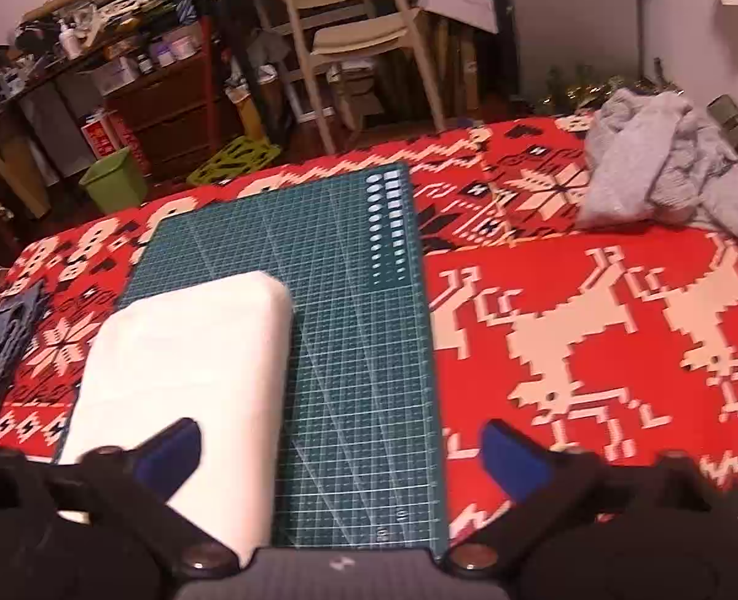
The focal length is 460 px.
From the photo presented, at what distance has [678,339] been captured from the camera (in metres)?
0.241

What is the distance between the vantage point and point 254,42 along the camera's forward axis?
5.042 feet

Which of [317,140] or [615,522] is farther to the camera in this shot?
[317,140]

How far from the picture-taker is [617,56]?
1.315 meters

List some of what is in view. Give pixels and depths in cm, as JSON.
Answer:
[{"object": "mat", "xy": [359, 338], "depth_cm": 30.8}, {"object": "red patterned blanket", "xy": [604, 338], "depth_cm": 26.0}, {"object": "crumpled grey garment", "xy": [666, 171], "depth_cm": 29.1}, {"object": "green bin", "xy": [112, 184], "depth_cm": 161.9}, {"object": "white cloth", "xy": [192, 363], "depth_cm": 26.0}]

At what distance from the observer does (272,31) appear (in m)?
1.574

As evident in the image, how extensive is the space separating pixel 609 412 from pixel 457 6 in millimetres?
1507

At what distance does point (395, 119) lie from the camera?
1656 mm

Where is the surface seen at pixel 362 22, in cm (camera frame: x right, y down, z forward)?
(-0.7, -87.1, 124.4)

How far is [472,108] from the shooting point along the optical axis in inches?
63.68

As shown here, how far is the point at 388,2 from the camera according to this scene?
1533 millimetres

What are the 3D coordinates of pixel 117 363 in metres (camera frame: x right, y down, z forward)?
(-0.169, 0.042, 0.272)

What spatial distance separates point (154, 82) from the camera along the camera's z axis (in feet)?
5.006

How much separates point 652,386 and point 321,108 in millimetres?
1239

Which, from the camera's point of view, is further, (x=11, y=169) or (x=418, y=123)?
(x=11, y=169)

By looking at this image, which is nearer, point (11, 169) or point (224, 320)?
point (224, 320)

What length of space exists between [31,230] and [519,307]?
2.516 metres

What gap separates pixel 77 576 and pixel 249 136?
1837 millimetres
